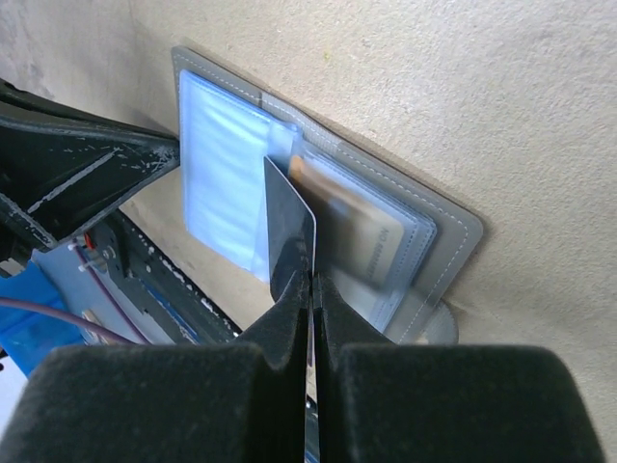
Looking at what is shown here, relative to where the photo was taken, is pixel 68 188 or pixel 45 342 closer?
pixel 68 188

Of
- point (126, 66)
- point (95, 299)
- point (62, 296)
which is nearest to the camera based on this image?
point (126, 66)

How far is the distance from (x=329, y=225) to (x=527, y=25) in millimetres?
95

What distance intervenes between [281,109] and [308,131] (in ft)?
0.05

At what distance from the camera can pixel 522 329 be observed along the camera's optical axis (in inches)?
5.11

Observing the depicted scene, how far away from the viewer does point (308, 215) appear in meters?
0.14

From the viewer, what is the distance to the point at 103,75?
245mm

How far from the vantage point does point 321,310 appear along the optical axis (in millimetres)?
101

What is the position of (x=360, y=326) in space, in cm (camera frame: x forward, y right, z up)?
(9.0, 1.1, -2.1)

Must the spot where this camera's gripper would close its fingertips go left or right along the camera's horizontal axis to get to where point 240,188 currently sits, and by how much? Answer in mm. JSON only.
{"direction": "left", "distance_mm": 35}

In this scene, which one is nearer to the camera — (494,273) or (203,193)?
(494,273)

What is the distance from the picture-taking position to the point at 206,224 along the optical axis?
217 millimetres

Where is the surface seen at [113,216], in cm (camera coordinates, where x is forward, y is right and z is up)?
(34.2, -18.4, 1.8)

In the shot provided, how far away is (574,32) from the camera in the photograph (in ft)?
0.28

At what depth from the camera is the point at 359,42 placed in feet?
0.40

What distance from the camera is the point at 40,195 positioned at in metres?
0.18

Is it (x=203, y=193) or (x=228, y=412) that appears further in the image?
(x=203, y=193)

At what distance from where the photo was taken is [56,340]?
29.74 inches

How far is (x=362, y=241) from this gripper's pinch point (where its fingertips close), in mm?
25

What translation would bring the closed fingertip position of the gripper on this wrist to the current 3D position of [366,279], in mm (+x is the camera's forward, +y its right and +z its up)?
(11, 23, -2)

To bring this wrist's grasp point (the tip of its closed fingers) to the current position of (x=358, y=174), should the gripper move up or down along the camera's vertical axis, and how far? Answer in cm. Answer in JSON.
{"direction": "up", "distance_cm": 4.0}

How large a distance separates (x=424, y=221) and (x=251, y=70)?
0.10 m

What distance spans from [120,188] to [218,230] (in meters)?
0.06

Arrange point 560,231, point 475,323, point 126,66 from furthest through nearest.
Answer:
point 126,66 > point 475,323 > point 560,231

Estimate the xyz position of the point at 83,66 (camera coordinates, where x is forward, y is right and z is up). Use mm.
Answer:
(258, -160, 118)

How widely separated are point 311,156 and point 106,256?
1.036ft

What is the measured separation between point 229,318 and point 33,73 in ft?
0.91
